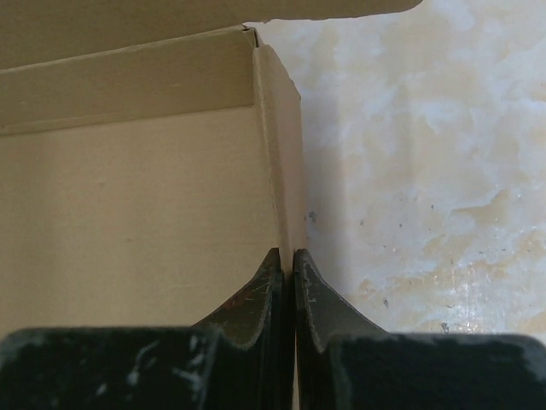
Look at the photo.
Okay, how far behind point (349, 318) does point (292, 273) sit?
41 mm.
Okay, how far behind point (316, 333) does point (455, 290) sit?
100 mm.
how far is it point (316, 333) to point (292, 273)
51 mm.
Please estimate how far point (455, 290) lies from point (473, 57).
121 mm.
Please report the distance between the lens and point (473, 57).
185 mm.
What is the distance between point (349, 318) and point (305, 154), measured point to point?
130 mm.
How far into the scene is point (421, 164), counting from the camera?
184 mm.
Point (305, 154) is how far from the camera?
200 mm.
